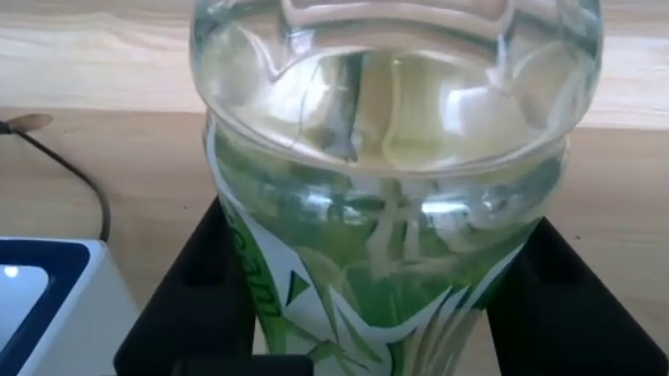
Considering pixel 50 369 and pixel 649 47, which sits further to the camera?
pixel 649 47

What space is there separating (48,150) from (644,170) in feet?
1.710

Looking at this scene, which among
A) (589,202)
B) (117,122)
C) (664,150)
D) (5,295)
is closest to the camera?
(5,295)

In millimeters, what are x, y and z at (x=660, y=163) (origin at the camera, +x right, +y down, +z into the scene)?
(282, -22, 352)

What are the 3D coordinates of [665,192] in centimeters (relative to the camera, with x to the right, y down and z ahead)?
(25.9, 0.3, 31.9)

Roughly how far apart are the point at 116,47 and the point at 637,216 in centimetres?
50.0

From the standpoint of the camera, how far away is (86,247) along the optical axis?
0.173m

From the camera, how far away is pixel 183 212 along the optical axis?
0.317 metres

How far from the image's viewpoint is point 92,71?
448mm

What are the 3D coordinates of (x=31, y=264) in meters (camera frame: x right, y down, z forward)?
(-0.121, 0.031, 0.164)

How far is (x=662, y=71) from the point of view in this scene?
14.76 inches

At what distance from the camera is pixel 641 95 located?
1.276 ft

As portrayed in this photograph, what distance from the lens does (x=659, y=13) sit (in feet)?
1.134

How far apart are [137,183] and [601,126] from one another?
44.1 centimetres

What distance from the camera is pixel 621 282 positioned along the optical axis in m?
0.249

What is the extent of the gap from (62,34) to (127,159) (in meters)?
0.172

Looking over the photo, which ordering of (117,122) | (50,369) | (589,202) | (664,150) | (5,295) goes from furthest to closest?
(117,122)
(664,150)
(589,202)
(5,295)
(50,369)

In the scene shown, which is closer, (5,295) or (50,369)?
(50,369)

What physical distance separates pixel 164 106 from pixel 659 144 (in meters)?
0.505

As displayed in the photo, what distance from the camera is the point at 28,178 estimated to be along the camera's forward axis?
35.1 cm

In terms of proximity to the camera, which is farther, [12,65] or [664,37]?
[12,65]

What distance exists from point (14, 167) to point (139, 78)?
14.8 cm

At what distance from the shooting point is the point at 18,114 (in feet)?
1.496
